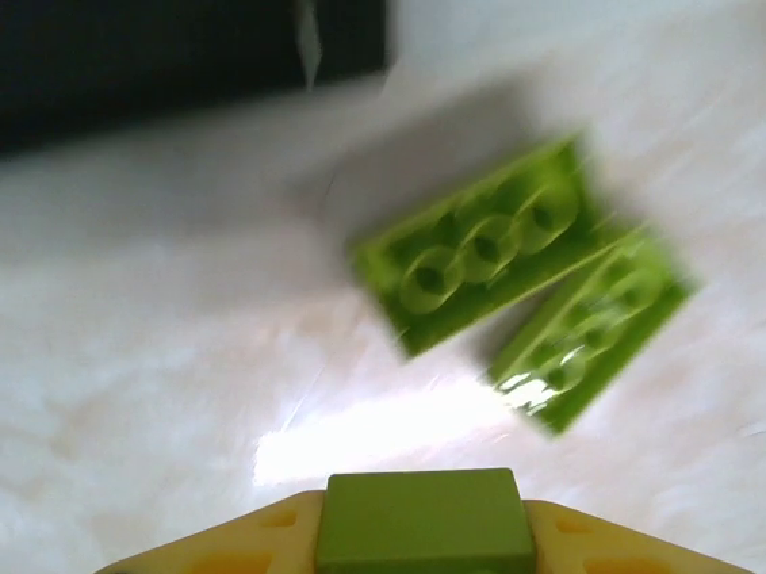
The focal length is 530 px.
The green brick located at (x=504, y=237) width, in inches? About 1.3 inches, judging by the image.
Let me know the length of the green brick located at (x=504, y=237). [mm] 60 millimeters.
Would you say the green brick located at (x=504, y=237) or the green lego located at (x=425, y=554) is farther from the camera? I'd go with the green brick.
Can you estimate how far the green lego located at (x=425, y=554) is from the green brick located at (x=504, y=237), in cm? That's roughly 8.5 centimeters.
